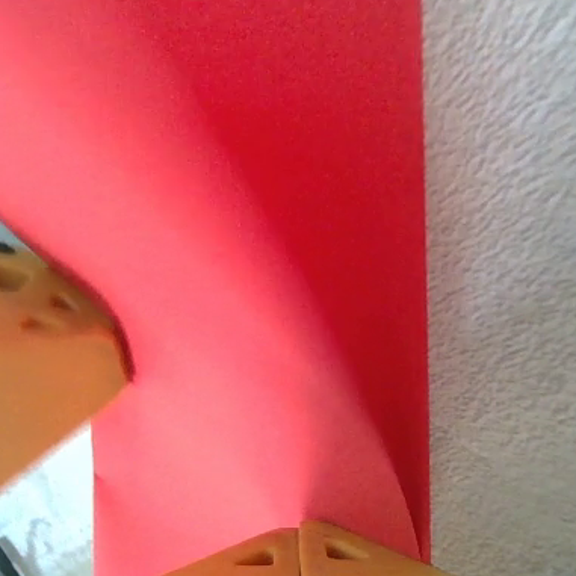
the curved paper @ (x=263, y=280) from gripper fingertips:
46mm
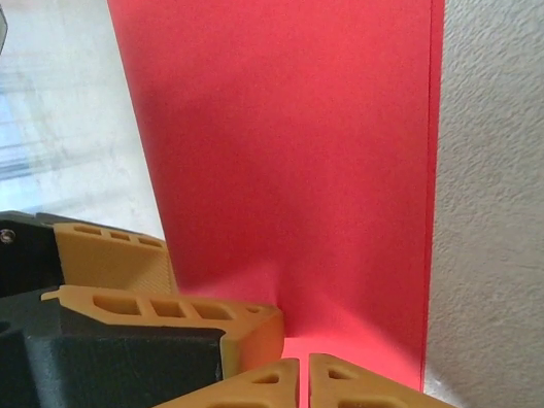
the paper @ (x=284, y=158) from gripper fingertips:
52mm
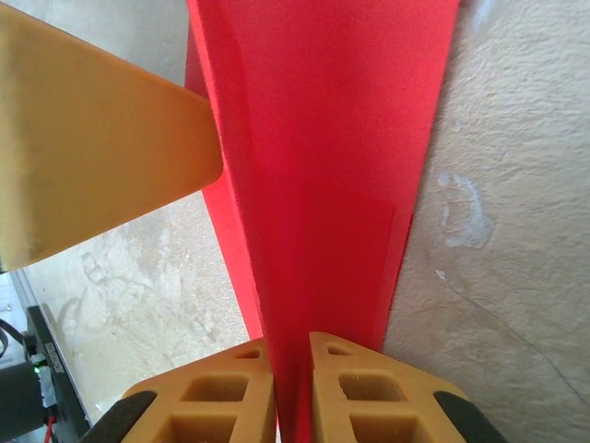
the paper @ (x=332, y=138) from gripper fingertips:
54mm
